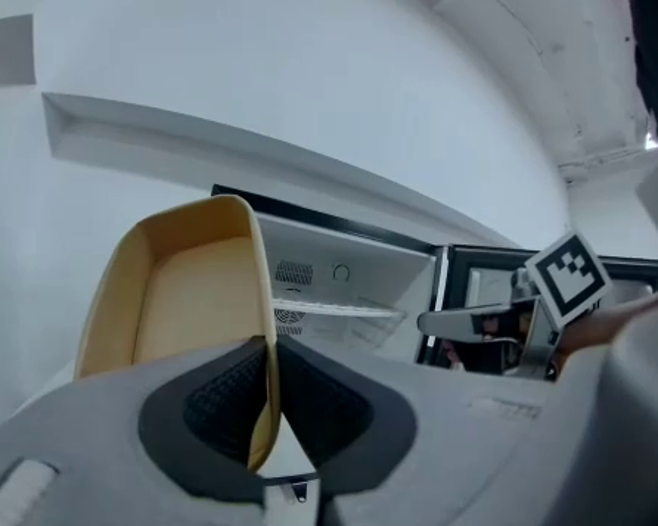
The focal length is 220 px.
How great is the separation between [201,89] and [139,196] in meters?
0.359

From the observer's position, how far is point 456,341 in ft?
0.803

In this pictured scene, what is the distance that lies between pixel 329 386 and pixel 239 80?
0.688m

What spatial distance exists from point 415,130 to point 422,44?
0.690m

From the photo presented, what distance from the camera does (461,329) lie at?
0.715 feet

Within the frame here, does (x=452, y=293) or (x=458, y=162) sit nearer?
(x=452, y=293)

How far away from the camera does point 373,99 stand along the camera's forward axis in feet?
2.206

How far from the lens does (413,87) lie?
31.23 inches

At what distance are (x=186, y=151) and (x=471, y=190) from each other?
1208 mm

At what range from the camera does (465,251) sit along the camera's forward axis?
1.221 feet

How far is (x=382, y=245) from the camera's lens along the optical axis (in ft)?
1.165

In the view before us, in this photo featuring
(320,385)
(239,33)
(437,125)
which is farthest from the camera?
(437,125)

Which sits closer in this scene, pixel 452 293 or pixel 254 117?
pixel 452 293

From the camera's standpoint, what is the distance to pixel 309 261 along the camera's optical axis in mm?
523

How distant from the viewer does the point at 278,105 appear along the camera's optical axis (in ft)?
1.652

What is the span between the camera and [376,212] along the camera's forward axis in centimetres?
87.3

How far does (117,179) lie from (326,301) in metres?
0.695

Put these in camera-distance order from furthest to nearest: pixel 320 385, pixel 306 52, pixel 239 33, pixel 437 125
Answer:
pixel 437 125 → pixel 306 52 → pixel 239 33 → pixel 320 385

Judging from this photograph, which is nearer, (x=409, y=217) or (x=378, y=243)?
(x=378, y=243)

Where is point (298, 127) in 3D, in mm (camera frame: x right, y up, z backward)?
(-71, 372, -538)

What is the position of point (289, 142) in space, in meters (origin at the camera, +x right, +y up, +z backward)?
(-0.095, 0.322, -0.530)

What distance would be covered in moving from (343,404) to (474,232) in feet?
4.599

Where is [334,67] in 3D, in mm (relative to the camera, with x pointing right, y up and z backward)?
(52, 654, -589)
